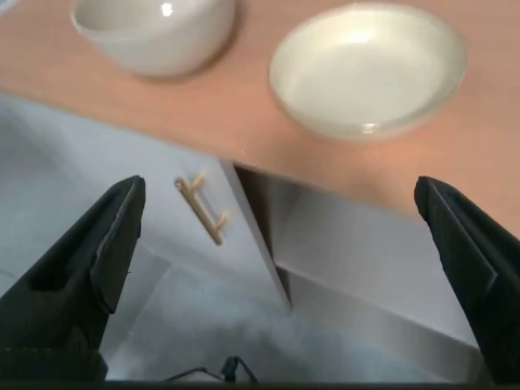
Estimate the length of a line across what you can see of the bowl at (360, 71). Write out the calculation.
Real size ≈ 14.6 cm
Edge pixels: (269, 71), (464, 71)
Size in the image = 464 − 269 = 195 px
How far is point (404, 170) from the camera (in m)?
0.248
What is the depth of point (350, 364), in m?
0.873
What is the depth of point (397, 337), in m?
0.769
